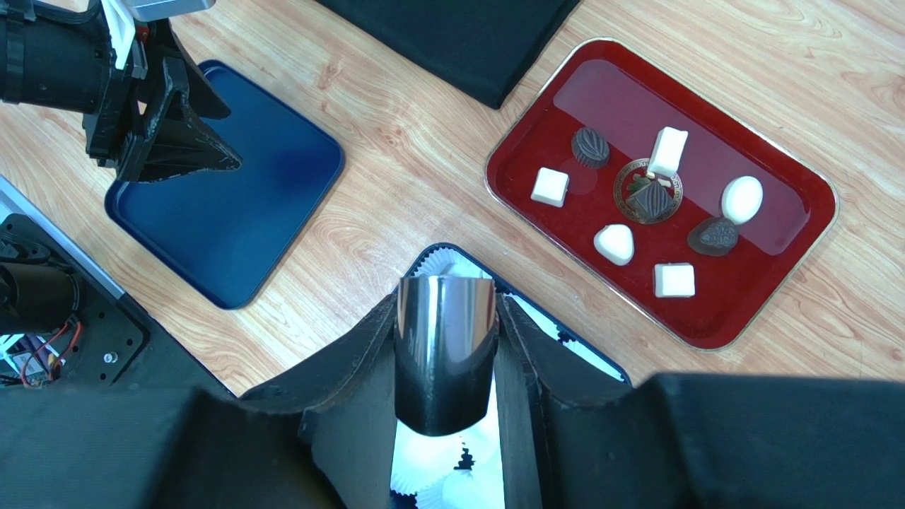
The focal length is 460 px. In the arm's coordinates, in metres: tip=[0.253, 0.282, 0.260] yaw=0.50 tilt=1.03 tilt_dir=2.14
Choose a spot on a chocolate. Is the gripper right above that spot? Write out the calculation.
Chocolate: at (616, 244)
Spot straight below the gripper: (444, 305)
Gap right in the picture ~ 0.108 m
Gap up in the picture ~ 0.053 m
Picture right, in the arm's axes = (cos(yaw), sin(yaw)) = (cos(0.50), sin(0.50)) = (0.878, 0.479)
Picture up, in the arm's axes = (-sin(yaw), cos(yaw)) = (-0.479, 0.878)
Move = gap right * picture right + gap up * picture up = 0.108 * (0.878, 0.479) + 0.053 * (-0.479, 0.878) = (0.069, 0.098) m
Target = tip + move = (0.253, 0.282) + (0.069, 0.098) = (0.322, 0.380) m
Distance to move = sqrt(0.069**2 + 0.098**2) = 0.120 m
Lined up (within 0.02 m)? 0.120 >= 0.02, so no
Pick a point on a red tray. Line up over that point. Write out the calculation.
Red tray: at (594, 96)
Spot straight below the gripper: (444, 305)
Gap right in the picture ~ 0.100 m
Gap up in the picture ~ 0.183 m
Picture right, in the arm's axes = (cos(yaw), sin(yaw)) = (cos(0.50), sin(0.50)) = (0.878, 0.479)
Picture up, in the arm's axes = (-sin(yaw), cos(yaw)) = (-0.479, 0.878)
Move = gap right * picture right + gap up * picture up = 0.100 * (0.878, 0.479) + 0.183 * (-0.479, 0.878) = (0.000, 0.209) m
Target = tip + move = (0.253, 0.282) + (0.000, 0.209) = (0.253, 0.491) m
Distance to move = sqrt(0.000**2 + 0.209**2) = 0.209 m
Lined up to begin with (within 0.02 m)? 0.209 >= 0.02, so no
